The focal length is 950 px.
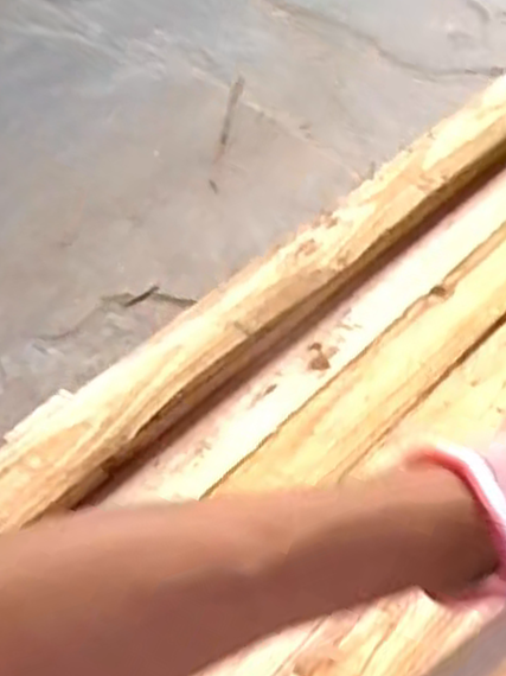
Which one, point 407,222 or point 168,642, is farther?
point 407,222

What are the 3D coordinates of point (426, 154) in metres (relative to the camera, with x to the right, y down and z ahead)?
(0.108, -0.115, 0.593)

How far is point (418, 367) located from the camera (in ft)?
1.660

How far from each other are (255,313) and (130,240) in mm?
1672

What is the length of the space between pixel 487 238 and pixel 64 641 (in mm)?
368

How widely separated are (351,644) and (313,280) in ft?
0.677

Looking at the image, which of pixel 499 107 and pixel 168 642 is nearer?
pixel 168 642

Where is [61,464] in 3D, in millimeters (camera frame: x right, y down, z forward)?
(-90, 59, 456)

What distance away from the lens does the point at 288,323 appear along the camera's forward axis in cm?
51.5

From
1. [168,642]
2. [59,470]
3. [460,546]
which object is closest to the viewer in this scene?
[460,546]

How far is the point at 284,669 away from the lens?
1.308ft

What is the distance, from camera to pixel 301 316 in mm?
520

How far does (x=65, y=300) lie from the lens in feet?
6.708

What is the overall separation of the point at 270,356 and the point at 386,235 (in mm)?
107

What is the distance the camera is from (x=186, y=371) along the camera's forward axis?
49.0cm

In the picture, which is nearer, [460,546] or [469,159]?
[460,546]

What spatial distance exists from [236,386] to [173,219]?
169.0 centimetres

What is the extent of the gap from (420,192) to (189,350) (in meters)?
0.177

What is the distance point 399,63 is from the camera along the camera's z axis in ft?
8.140

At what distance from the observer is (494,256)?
0.554m

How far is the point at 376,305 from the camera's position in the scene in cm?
53.0

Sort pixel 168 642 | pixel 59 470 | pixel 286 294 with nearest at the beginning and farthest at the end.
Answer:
1. pixel 168 642
2. pixel 59 470
3. pixel 286 294

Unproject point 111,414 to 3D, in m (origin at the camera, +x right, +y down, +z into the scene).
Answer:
(-0.068, 0.037, 0.473)
